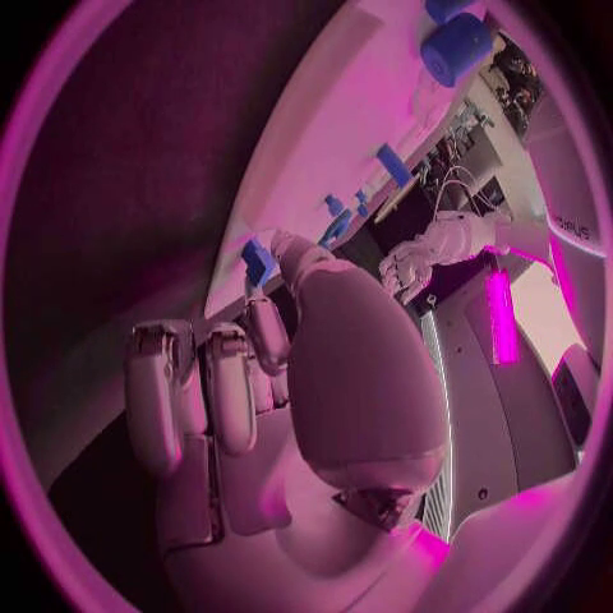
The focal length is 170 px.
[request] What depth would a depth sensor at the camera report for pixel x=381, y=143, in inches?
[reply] 4.8 inches
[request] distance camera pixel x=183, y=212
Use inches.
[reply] 2.8 inches
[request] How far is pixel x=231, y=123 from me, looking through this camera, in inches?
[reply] 2.1 inches
